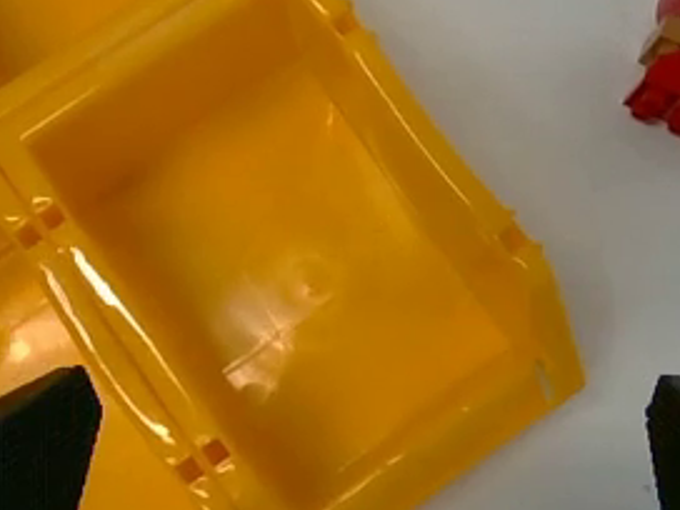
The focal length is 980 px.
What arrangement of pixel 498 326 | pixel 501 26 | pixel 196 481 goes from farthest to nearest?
pixel 501 26
pixel 498 326
pixel 196 481

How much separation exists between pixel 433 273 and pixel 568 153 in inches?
2.89

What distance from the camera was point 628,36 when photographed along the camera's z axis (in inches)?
15.52

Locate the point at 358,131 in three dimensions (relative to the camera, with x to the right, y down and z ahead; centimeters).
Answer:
(0.8, -4.8, 38.1)

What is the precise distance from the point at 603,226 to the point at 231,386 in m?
0.158

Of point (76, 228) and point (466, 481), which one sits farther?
point (466, 481)

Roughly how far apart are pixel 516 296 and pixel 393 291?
70 mm

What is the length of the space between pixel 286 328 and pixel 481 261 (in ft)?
0.284

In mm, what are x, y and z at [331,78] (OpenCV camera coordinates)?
(-3, -65, 363)

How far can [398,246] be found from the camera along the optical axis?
0.383m

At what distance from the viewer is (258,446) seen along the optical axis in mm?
366

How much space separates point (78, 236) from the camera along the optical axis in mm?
310

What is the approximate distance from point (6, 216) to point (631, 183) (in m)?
0.233

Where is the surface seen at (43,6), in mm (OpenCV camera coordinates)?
(-118, -99, 400)

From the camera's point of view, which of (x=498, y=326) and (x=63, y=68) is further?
(x=498, y=326)

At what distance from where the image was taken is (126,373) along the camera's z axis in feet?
0.993

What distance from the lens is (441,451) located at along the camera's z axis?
0.333 metres

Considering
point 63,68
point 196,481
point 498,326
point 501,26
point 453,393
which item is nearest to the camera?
point 196,481

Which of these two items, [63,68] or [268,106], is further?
[268,106]

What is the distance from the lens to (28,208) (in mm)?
311

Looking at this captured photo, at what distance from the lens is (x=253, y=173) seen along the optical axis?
38.9 cm

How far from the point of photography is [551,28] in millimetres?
396

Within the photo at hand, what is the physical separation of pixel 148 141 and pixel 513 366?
0.160 metres
